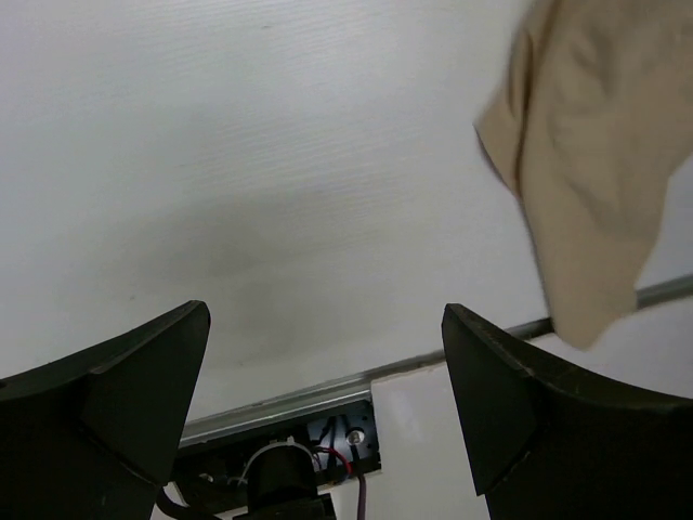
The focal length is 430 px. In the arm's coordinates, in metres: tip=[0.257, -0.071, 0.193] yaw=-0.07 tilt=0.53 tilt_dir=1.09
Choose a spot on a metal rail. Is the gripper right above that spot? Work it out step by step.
Metal rail: pixel (344, 390)
Going straight down, the gripper lands at: (276, 191)
Offset right in the image ≈ 0.053 m
Offset up in the image ≈ -0.195 m
Image right, in the arm's axes = (cos(yaw), sin(yaw)) = (cos(-0.07), sin(-0.07)) = (0.998, -0.070)
Image up, in the arm's axes = (-sin(yaw), cos(yaw)) = (0.070, 0.998)
Move = offset right × image right + offset up × image up = 0.053 × (0.998, -0.070) + (-0.195) × (0.070, 0.998) = (0.039, -0.198) m
New position = tip + move = (0.257, -0.071) + (0.039, -0.198) = (0.296, -0.269) m
Distance to move = √(0.039² + (-0.198)²) = 0.202 m
Lined up (within 0.02 m)? 0.202 ≥ 0.02, so no
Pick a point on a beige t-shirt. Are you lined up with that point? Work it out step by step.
Beige t-shirt: pixel (586, 130)
Going straight down, the gripper lands at: (276, 191)
Offset right in the image ≈ 0.250 m
Offset up in the image ≈ 0.040 m
Image right, in the arm's axes = (cos(yaw), sin(yaw)) = (cos(-0.07), sin(-0.07)) = (0.998, -0.070)
Image up, in the arm's axes = (-sin(yaw), cos(yaw)) = (0.070, 0.998)
Move = offset right × image right + offset up × image up = 0.250 × (0.998, -0.070) + 0.040 × (0.070, 0.998) = (0.252, 0.022) m
New position = tip + move = (0.257, -0.071) + (0.252, 0.022) = (0.509, -0.049) m
Distance to move = √(0.252² + 0.022²) = 0.253 m
Lined up (within 0.02 m)? 0.253 ≥ 0.02, so no
